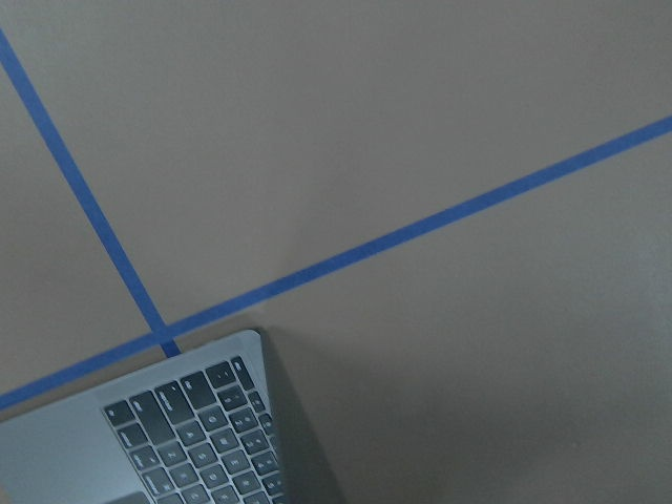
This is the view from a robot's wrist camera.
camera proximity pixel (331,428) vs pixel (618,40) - pixel (618,40)
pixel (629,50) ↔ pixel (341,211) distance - 206 millimeters
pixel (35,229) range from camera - 315 millimeters
